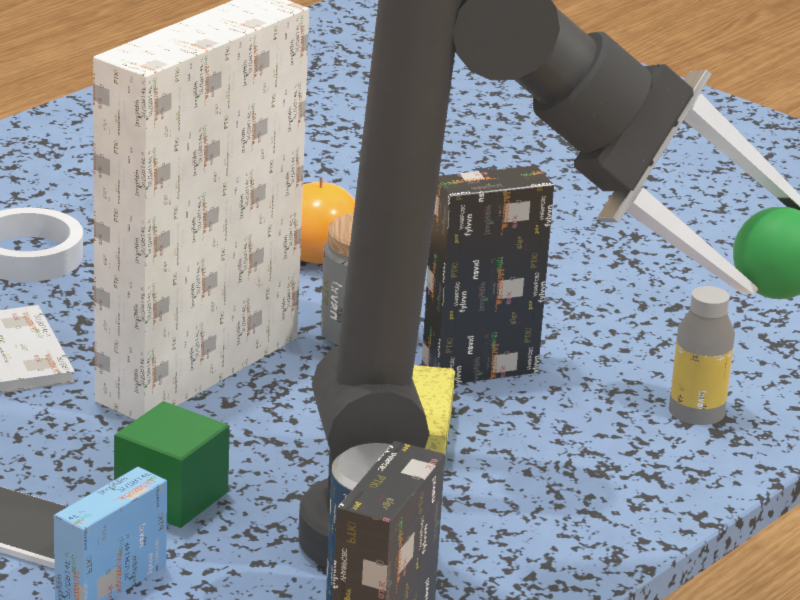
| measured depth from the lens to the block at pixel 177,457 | 1.90 metres. |
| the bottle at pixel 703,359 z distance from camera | 2.07 metres. |
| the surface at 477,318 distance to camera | 2.12 metres. |
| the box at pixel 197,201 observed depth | 2.02 metres. |
